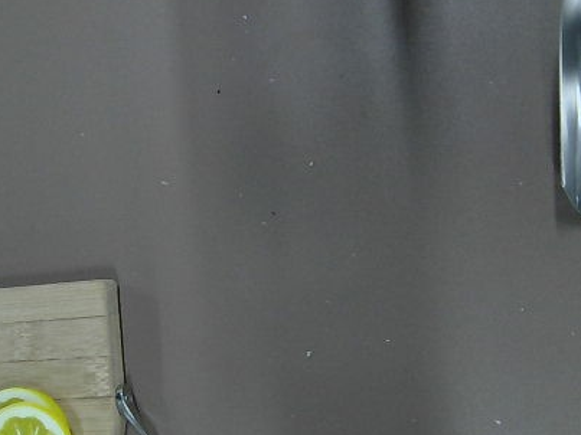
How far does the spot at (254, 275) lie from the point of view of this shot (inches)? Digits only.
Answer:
14.3
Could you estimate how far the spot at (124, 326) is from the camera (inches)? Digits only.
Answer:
14.9
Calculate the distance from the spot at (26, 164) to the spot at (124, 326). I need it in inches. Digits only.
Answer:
4.5
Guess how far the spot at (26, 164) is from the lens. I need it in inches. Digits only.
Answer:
15.8
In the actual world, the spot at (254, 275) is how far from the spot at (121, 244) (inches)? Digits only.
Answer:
3.2
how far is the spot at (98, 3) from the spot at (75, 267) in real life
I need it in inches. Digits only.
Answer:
6.1
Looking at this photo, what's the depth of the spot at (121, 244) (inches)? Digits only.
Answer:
15.1
